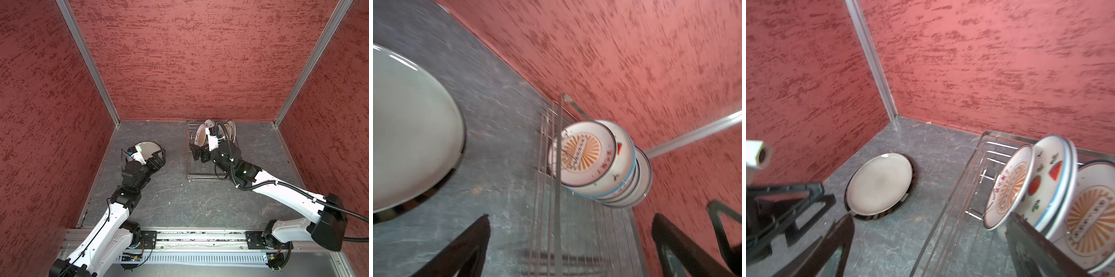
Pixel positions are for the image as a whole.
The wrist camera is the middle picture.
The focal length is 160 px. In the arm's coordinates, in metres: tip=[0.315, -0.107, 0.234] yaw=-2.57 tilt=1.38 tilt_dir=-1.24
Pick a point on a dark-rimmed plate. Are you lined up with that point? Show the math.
Dark-rimmed plate: at (415, 202)
Where the gripper would land if lowered straight down: (422, 271)
Gap right in the image ≈ -0.047 m
Gap up in the image ≈ 0.053 m
Image right, in the arm's axes = (cos(yaw), sin(yaw)) = (cos(-2.57), sin(-2.57)) = (-0.841, -0.541)
Image up, in the arm's axes = (-sin(yaw), cos(yaw)) = (0.541, -0.841)
Move = gap right × image right + gap up × image up = -0.047 × (-0.841, -0.541) + 0.053 × (0.541, -0.841) = (0.068, -0.019) m
New position = tip + move = (0.315, -0.107) + (0.068, -0.019) = (0.383, -0.126) m
Distance to move = √(0.068² + (-0.019)²) = 0.071 m
Lined up (within 0.02 m)? 0.071 ≥ 0.02, so no
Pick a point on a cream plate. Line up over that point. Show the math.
Cream plate: at (390, 136)
Where the gripper would land if lowered straight down: (422, 271)
Gap right in the image ≈ -0.106 m
Gap up in the image ≈ 0.109 m
Image right, in the arm's axes = (cos(yaw), sin(yaw)) = (cos(-2.57), sin(-2.57)) = (-0.841, -0.541)
Image up, in the arm's axes = (-sin(yaw), cos(yaw)) = (0.541, -0.841)
Move = gap right × image right + gap up × image up = -0.106 × (-0.841, -0.541) + 0.109 × (0.541, -0.841) = (0.148, -0.034) m
New position = tip + move = (0.315, -0.107) + (0.148, -0.034) = (0.463, -0.141) m
Distance to move = √(0.148² + (-0.034)²) = 0.152 m
Lined up already (within 0.02 m)? 0.152 ≥ 0.02, so no
